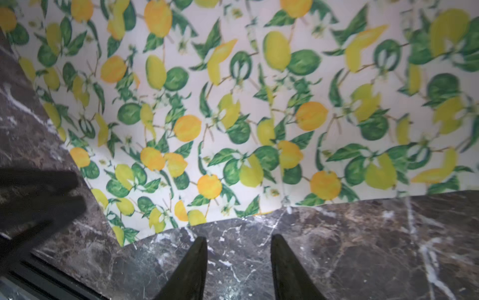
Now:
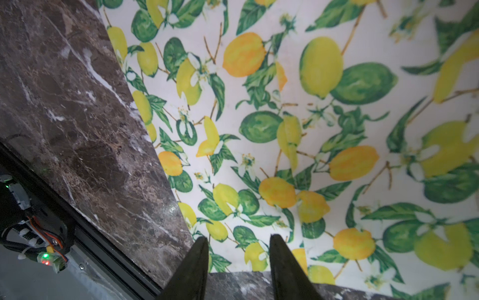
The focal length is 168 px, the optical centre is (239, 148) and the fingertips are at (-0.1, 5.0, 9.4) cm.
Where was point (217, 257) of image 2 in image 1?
[128, 230]
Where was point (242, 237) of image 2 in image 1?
[145, 207]
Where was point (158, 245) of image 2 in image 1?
[86, 245]
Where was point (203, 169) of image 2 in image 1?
[105, 155]
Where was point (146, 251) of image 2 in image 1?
[76, 256]
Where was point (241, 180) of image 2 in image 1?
[130, 156]
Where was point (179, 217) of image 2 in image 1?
[99, 210]
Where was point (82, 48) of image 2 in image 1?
[2, 82]
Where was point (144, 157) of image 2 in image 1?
[63, 164]
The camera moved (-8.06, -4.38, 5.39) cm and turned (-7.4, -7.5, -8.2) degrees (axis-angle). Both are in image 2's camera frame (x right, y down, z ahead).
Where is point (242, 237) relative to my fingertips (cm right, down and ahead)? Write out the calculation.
Same point in image 1: (145, 207)
Lens distortion: small
Corrected for the turn = (145, 207) rotated by (7.4, 7.5, 8.2) degrees = (169, 170)
Shift in x = 169 - 242 = -73 px
Pixels from centre = 169 - 239 = -70 px
Depth = (focal length * move right - pixels from centre * move ahead) / shift = (168 * (-8.06) - (-70) * 5.39) / (-73) = (-1354.08 - (-377.3)) / (-73) = -976.78 / (-73) = 13.4 cm
Right of the camera ≈ 0.2 cm
Down from the camera ≈ 6.6 cm
Offset = (right, down, depth) - fingertips = (0.2, 6.6, 13.4) - (-0.1, 5.0, 9.4) = (0.3, 1.6, 4.0) cm
Between the fingers? no
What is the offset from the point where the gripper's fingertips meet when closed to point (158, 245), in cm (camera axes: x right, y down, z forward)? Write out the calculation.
Same point in image 1: (86, 245)
Lens distortion: small
Corrected for the turn = (86, 245) rotated by (7.4, 7.5, 8.2) degrees = (120, 193)
Shift in y = 193 - 245 = -52 px
Pixels from centre = 193 - 148 = 45 px
Depth = (focal length * move down - pixels from centre * move ahead) / shift = (168 * (-4.38) - 45 * 5.39) / (-52) = (-735.84 - 242.55) / (-52) = -978.39 / (-52) = 18.8 cm
Right of the camera ≈ -9.2 cm
Down from the camera ≈ 10.1 cm
Offset = (right, down, depth) - fingertips = (-9.2, 10.1, 18.8) - (-0.1, 5.0, 9.4) = (-9.1, 5.1, 9.4) cm
Between the fingers? no
